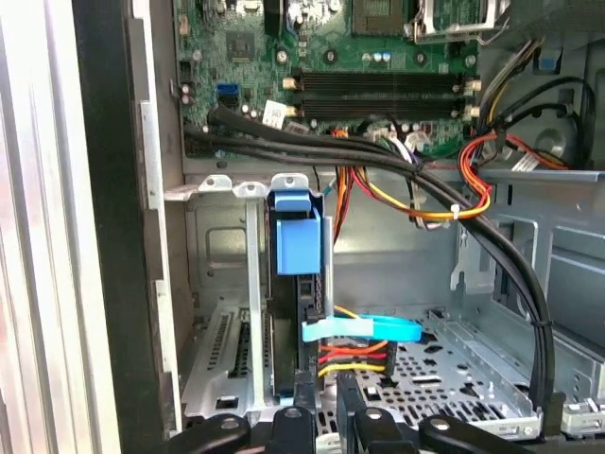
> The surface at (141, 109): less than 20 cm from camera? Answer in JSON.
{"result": true}
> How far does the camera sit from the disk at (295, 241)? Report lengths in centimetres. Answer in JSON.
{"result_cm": 18.0}
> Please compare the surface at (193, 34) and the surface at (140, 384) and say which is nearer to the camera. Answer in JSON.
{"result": "surface at (140, 384)"}
